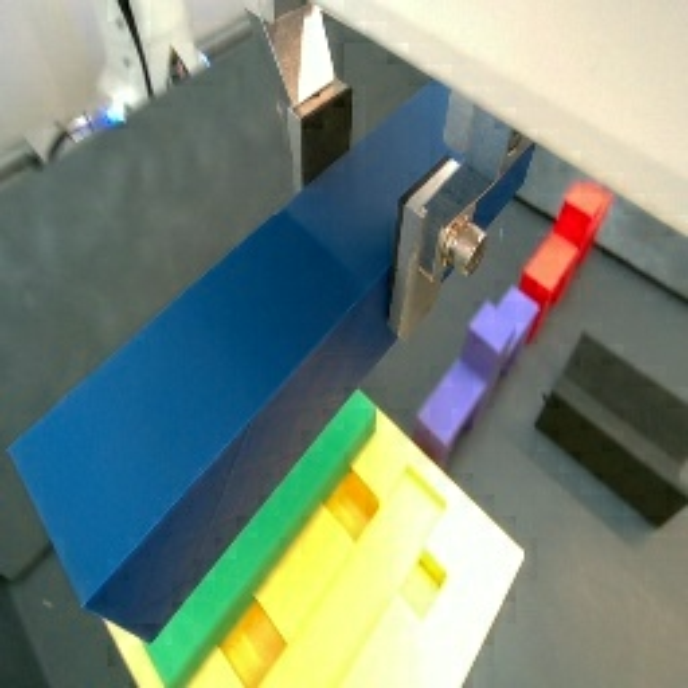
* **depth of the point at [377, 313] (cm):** 13
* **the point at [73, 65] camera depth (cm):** 79
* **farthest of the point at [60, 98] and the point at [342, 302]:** point at [60, 98]
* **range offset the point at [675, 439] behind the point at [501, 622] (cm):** 6
